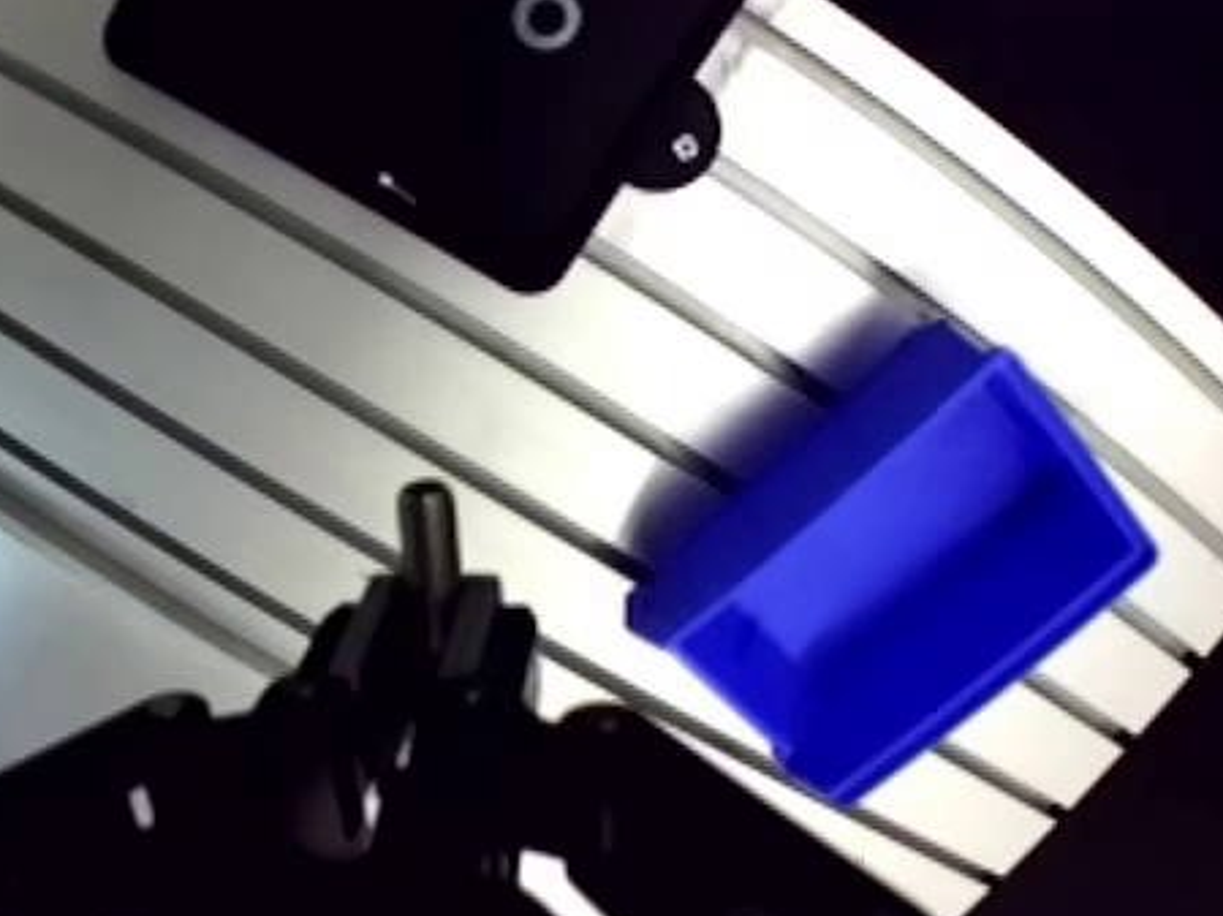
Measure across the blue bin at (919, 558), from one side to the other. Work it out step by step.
Real size ≈ 12.1 cm
Edge pixels: (784, 444), (996, 692)
Size in the image = sqrt((996 - 784)^2 + (692 - 444)^2) = 326 px
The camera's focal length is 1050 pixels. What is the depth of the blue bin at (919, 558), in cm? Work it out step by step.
Depth = focal length * real size / size in the image = 1050 * 12.1 / 326 = 39.0 cm
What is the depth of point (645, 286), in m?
0.382
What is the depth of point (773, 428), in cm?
39.5
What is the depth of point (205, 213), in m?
0.365
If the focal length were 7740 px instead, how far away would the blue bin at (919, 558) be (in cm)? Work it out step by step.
Depth = focal length * real size / size in the image = 7740 * 12.1 / 326 = 287.3 cm
